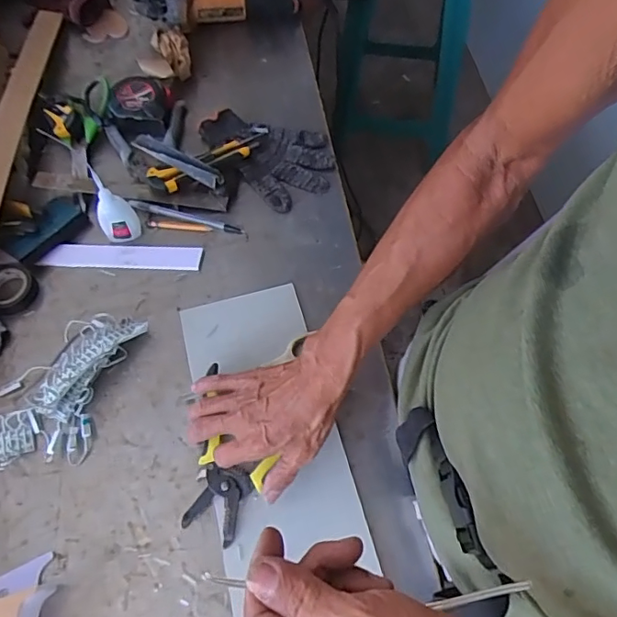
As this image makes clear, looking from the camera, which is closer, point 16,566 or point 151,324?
point 16,566

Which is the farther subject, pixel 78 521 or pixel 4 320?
pixel 4 320

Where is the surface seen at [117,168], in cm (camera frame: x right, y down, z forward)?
(-26.0, -19.1, 70.1)

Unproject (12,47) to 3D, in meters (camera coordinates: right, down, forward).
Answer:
(-0.503, -0.444, 0.870)

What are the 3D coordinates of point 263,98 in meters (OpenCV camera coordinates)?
(-0.066, -0.306, 0.750)

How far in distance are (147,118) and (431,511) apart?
61.2 centimetres

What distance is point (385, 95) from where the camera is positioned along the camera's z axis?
6.327 feet

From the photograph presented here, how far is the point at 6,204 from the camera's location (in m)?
0.647

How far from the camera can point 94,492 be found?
52.2 centimetres

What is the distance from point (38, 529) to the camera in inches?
20.01

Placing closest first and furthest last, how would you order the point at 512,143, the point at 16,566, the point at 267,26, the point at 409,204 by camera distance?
the point at 512,143 → the point at 409,204 → the point at 16,566 → the point at 267,26

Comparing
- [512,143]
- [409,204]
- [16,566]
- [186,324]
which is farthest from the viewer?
[186,324]

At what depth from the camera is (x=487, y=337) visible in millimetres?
346

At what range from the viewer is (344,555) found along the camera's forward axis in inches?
11.59

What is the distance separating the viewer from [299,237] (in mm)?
655

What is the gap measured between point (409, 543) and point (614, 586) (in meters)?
0.305

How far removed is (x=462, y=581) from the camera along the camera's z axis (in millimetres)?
402

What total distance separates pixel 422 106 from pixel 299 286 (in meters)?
1.607

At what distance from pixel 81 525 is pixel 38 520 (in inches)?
1.71

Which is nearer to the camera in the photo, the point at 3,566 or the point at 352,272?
the point at 3,566

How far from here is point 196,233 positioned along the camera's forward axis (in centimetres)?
65.9

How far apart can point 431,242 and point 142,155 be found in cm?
44.3

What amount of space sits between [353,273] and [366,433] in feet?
0.654
